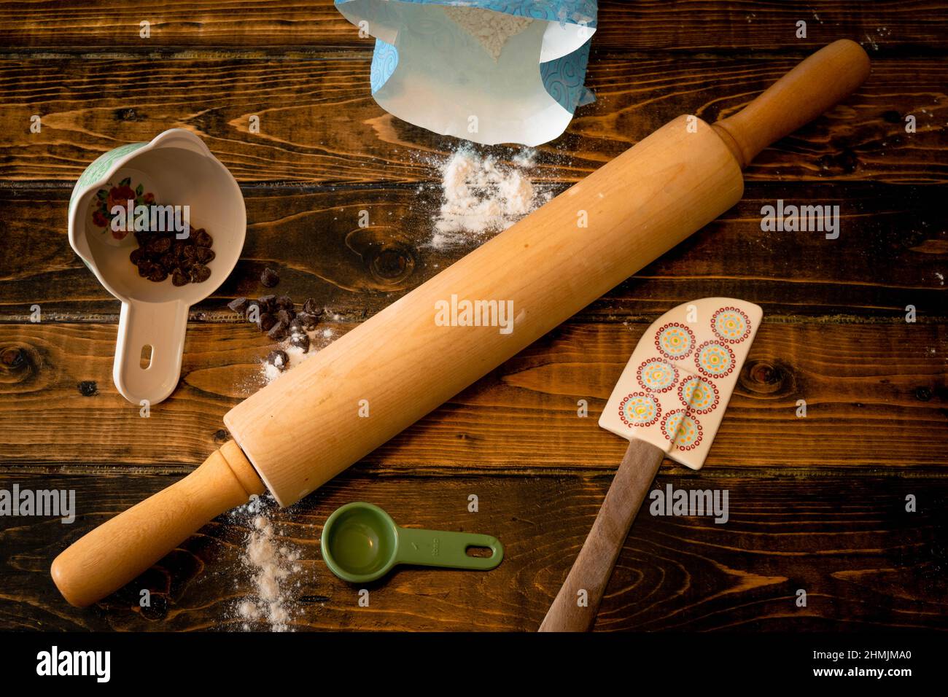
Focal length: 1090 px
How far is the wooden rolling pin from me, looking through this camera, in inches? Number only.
19.1
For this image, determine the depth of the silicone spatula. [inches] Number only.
19.7
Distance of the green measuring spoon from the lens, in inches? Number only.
19.4
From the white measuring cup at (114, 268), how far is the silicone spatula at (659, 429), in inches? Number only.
10.3
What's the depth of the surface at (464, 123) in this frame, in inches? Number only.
21.8
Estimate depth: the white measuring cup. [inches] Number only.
19.9
